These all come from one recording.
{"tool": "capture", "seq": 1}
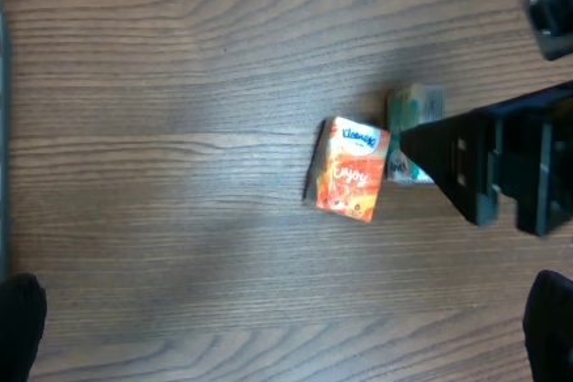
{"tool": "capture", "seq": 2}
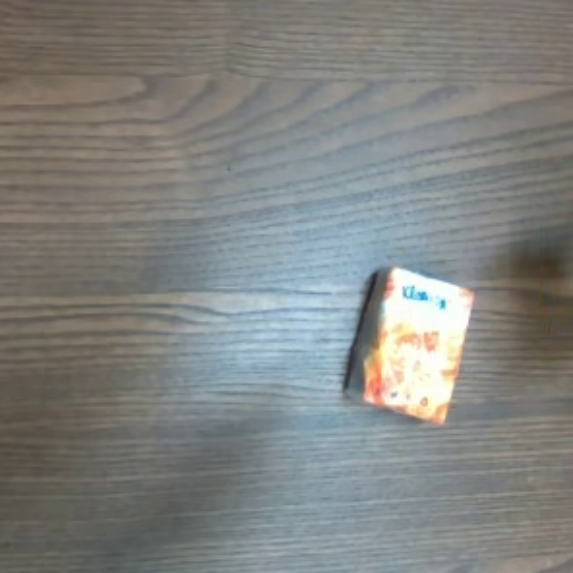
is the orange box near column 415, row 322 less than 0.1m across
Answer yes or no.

yes

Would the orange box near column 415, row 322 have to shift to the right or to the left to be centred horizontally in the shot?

left

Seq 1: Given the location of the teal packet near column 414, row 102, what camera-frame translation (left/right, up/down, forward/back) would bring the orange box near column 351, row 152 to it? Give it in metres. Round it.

0.05m to the right, 0.04m up, 0.01m back

